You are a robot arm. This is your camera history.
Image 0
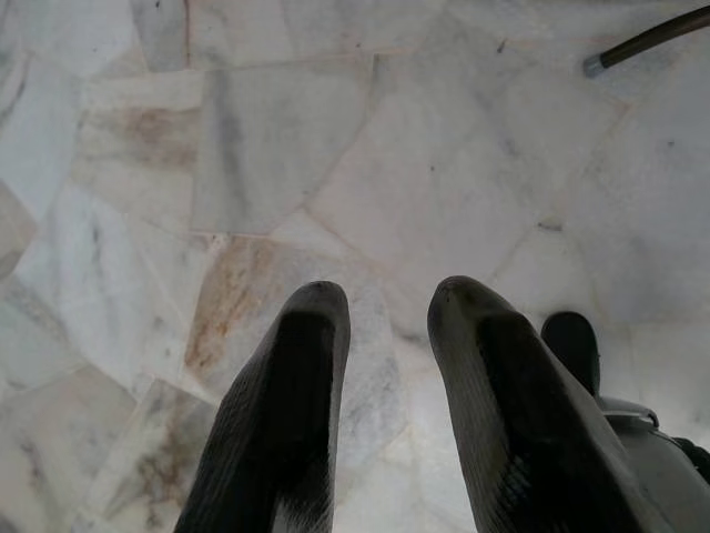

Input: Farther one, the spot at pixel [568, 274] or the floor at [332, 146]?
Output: That would be the floor at [332, 146].
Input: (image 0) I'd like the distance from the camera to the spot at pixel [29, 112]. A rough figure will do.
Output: Close to 100 cm.
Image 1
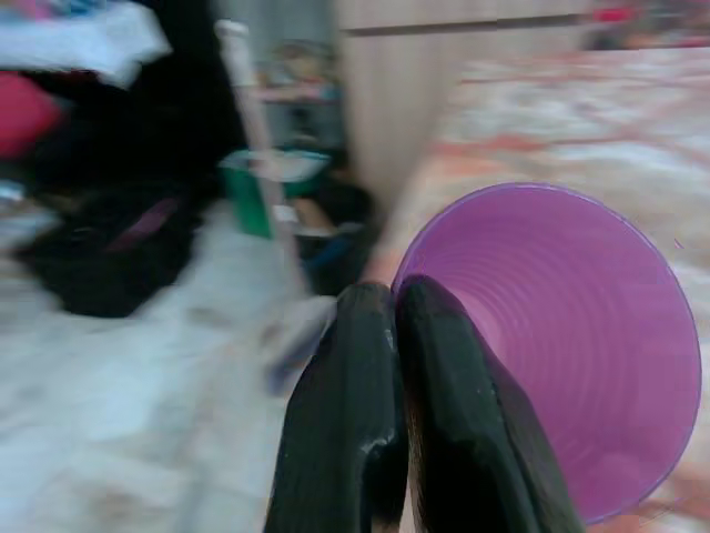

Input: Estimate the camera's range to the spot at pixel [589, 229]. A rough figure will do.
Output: I'd say 12 cm.
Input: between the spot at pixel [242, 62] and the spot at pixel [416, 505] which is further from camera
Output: The more distant is the spot at pixel [242, 62].
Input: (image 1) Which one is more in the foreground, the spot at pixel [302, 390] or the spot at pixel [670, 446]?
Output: The nearer one is the spot at pixel [302, 390].
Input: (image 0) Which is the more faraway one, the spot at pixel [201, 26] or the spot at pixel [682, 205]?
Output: The spot at pixel [201, 26] is further away.
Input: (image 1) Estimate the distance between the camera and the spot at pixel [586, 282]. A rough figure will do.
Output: Somewhere near 13 cm.
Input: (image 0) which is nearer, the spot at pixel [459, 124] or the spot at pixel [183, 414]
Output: Pretty sure it's the spot at pixel [459, 124].
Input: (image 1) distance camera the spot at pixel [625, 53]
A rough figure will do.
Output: 82 cm or so.
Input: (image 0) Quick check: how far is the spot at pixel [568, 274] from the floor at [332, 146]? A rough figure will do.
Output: Roughly 42 cm.
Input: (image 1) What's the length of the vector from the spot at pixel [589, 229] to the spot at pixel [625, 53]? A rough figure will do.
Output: approx 90 cm
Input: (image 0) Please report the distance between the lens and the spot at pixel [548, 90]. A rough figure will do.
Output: 65 cm or so.
